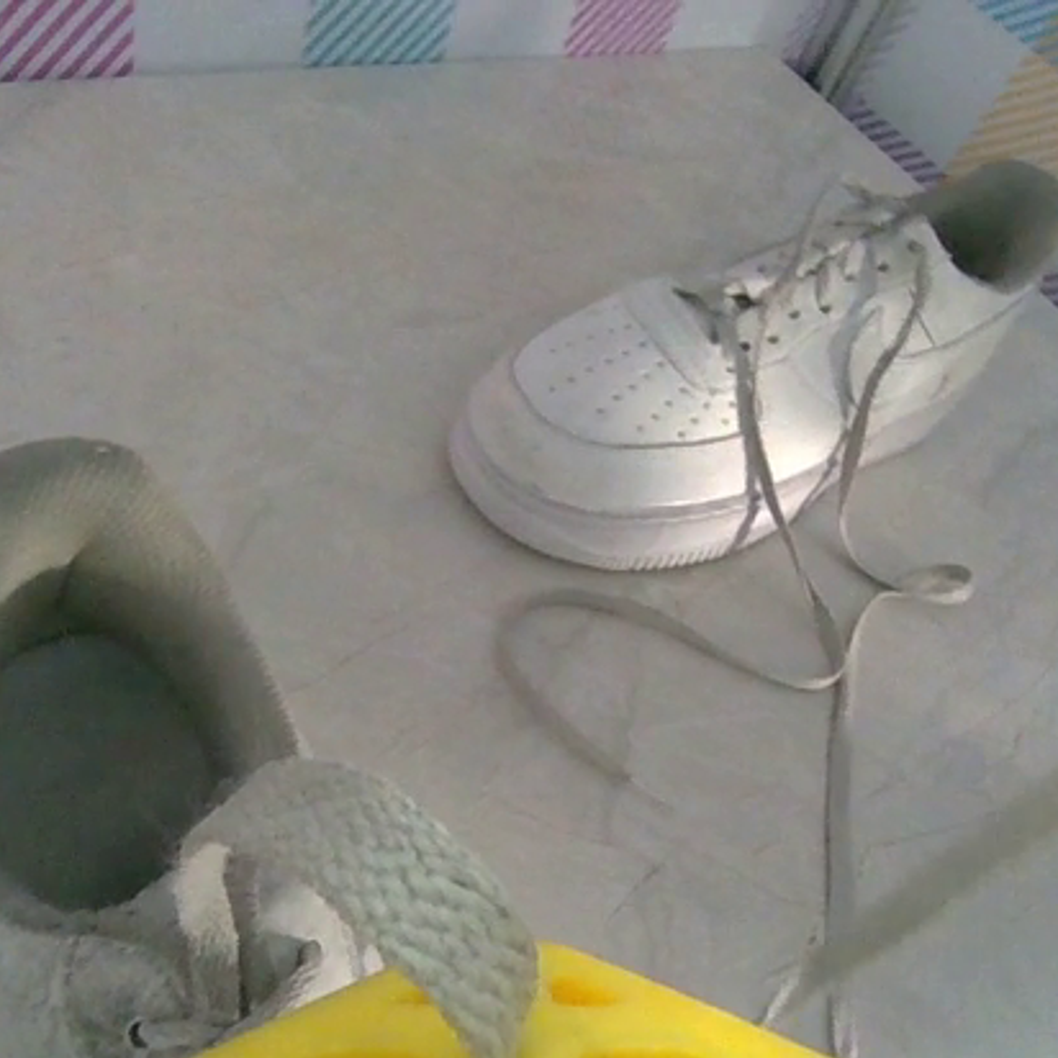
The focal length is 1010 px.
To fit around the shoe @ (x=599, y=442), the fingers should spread 9.0cm.
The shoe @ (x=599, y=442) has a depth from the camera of 34.4cm.
